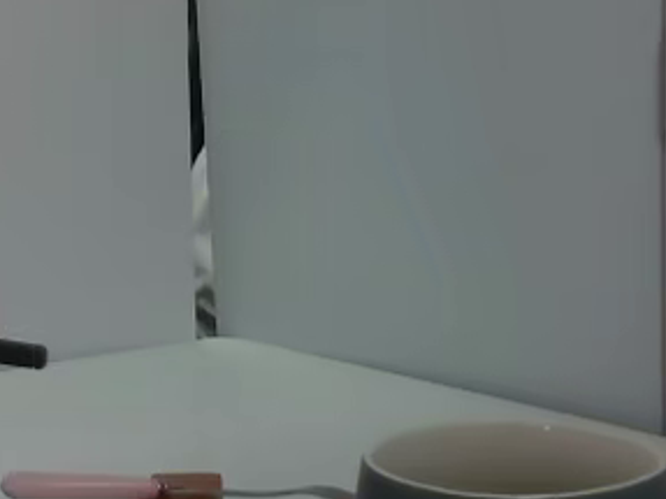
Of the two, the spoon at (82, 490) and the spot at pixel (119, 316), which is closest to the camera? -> the spoon at (82, 490)
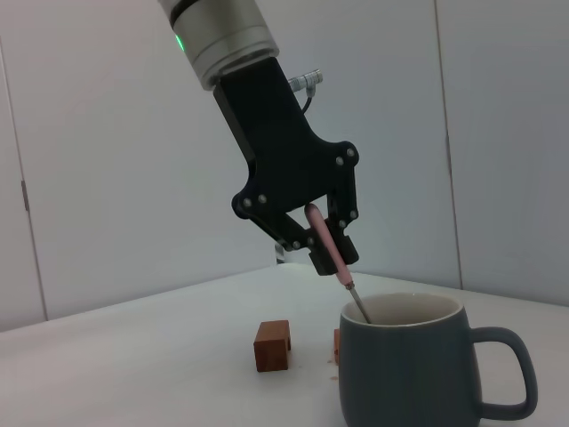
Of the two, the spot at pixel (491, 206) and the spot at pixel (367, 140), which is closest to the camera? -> the spot at pixel (491, 206)
